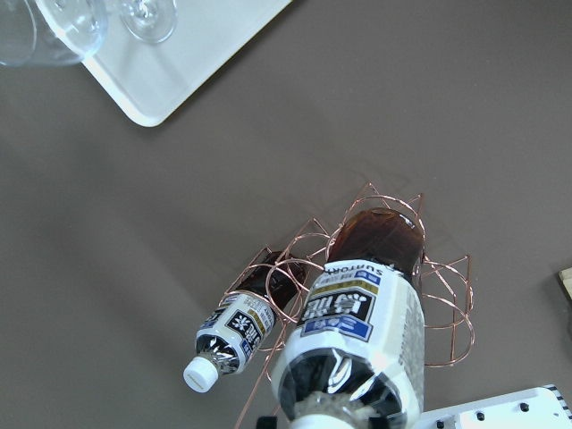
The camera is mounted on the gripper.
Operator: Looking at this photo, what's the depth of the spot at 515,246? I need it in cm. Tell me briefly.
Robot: The spot at 515,246 appears at a camera distance of 47.1 centimetres.
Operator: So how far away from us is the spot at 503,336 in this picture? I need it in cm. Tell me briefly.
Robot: In this image, the depth of the spot at 503,336 is roughly 53.0 centimetres.
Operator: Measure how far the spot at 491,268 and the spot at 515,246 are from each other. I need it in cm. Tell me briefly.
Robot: The spot at 515,246 lies at a distance from the spot at 491,268 of about 3.9 centimetres.
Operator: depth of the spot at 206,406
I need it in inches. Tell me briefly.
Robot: Seen from the camera, the spot at 206,406 lies at a depth of 30.2 inches.
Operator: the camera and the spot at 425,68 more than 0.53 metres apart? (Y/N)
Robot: N
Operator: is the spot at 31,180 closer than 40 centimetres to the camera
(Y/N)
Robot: N
